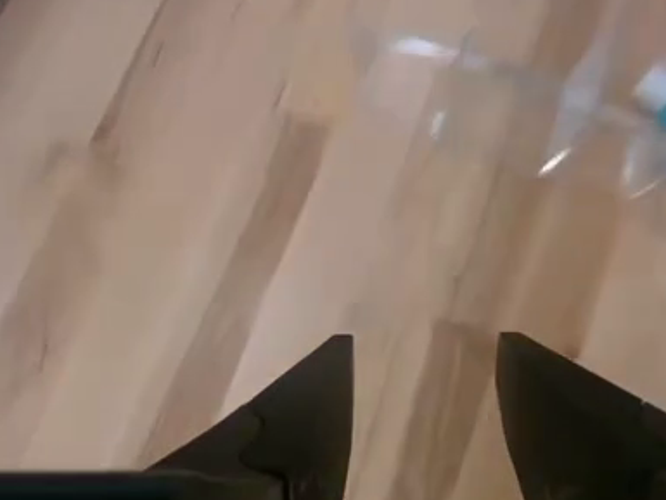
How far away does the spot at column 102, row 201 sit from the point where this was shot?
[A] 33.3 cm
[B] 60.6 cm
[A]

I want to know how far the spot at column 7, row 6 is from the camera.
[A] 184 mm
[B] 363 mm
[B]

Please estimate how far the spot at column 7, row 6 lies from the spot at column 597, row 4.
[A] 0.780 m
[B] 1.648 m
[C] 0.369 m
[C]

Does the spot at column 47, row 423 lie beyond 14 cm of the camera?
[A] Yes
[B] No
[A]

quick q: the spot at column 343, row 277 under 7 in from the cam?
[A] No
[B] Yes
[A]

